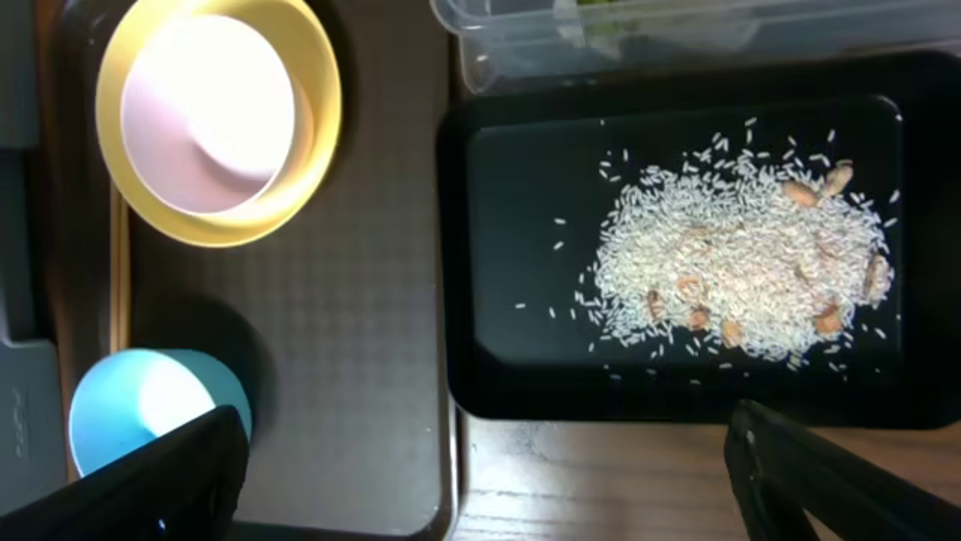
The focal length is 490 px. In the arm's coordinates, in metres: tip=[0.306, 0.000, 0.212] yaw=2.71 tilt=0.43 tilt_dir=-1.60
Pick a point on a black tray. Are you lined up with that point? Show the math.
Black tray: at (521, 143)
Going straight down, the gripper lands at: (537, 312)
Gap right in the picture ≈ -0.011 m
Gap up in the picture ≈ 0.107 m
Picture right, in the arm's axes = (cos(yaw), sin(yaw)) = (cos(2.71), sin(2.71)) = (-0.908, 0.418)
Picture up, in the arm's axes = (-sin(yaw), cos(yaw)) = (-0.418, -0.908)
Move = gap right × picture right + gap up × picture up = -0.011 × (-0.908, 0.418) + 0.107 × (-0.418, -0.908) = (-0.035, -0.102) m
New position = tip + move = (0.306, 0.000) + (-0.035, -0.102) = (0.271, -0.102) m
Length of the move = √((-0.035)² + (-0.102)²) = 0.108 m
Lined up (within 0.02 m)? 0.108 ≥ 0.02, so no
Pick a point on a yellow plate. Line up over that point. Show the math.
Yellow plate: at (177, 224)
Going straight down, the gripper lands at: (537, 312)
Gap right in the picture ≈ -0.250 m
Gap up in the picture ≈ 0.055 m
Picture right, in the arm's axes = (cos(yaw), sin(yaw)) = (cos(2.71), sin(2.71)) = (-0.908, 0.418)
Picture up, in the arm's axes = (-sin(yaw), cos(yaw)) = (-0.418, -0.908)
Move = gap right × picture right + gap up × picture up = -0.250 × (-0.908, 0.418) + 0.055 × (-0.418, -0.908) = (0.204, -0.154) m
New position = tip + move = (0.306, 0.000) + (0.204, -0.154) = (0.510, -0.154) m
Length of the move = √(0.204² + (-0.154)²) = 0.256 m
Lined up before the move (within 0.02 m)? 0.256 ≥ 0.02, so no
